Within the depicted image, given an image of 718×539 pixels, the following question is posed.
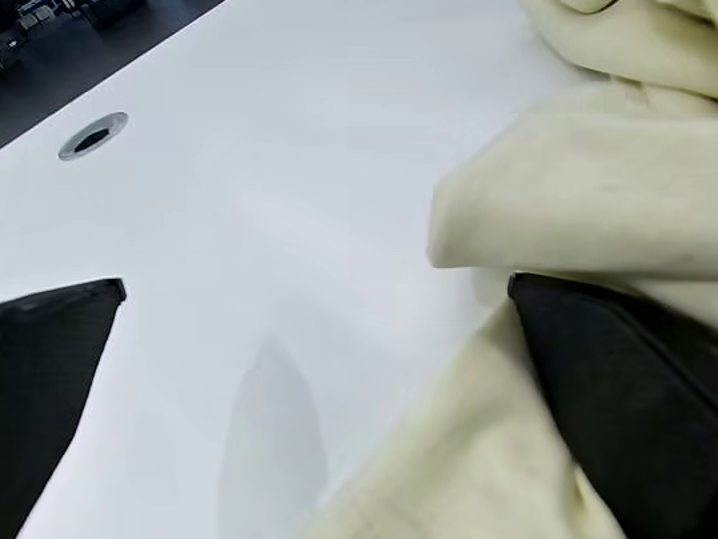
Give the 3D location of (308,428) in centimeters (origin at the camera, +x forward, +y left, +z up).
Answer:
(10.9, 1.4, -4.4)

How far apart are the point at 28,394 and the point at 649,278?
0.347 feet

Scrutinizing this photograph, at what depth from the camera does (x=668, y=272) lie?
0.067m

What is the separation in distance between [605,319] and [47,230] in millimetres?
267

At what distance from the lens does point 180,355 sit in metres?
0.138

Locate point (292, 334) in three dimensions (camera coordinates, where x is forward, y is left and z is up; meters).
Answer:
(0.131, 0.022, -0.021)

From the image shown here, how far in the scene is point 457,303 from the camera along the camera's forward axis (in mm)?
120

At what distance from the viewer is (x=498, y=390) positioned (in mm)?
84

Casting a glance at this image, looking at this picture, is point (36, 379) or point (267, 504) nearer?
point (36, 379)

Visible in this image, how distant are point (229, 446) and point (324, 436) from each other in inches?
1.11

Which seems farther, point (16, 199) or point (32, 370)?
point (16, 199)

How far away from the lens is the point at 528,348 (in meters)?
0.081

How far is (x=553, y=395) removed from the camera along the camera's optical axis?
7.9 cm

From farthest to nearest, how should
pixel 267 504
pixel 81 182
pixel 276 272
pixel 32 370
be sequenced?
pixel 81 182
pixel 276 272
pixel 267 504
pixel 32 370

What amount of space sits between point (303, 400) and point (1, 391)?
7.1 centimetres

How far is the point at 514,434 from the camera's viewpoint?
8.0 centimetres

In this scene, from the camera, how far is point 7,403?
60 mm

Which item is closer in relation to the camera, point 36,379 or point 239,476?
point 36,379

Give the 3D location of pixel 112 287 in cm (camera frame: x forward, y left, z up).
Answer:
(9.2, 5.7, -0.4)

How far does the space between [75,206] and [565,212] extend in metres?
0.256

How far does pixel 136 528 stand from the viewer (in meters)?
0.104

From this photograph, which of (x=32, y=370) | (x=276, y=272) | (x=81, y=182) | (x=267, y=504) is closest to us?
(x=32, y=370)
